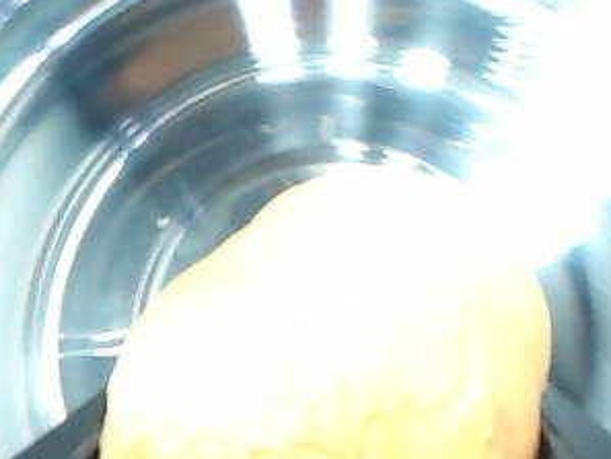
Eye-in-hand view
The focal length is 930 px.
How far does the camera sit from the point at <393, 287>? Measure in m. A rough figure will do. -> 0.10 meters.
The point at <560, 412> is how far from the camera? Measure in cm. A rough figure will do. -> 11 centimeters.
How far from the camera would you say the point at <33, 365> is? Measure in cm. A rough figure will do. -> 32 centimeters.
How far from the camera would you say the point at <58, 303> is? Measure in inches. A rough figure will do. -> 13 inches.
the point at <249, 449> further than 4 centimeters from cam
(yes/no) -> Yes.
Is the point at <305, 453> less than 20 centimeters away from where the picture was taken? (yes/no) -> Yes.
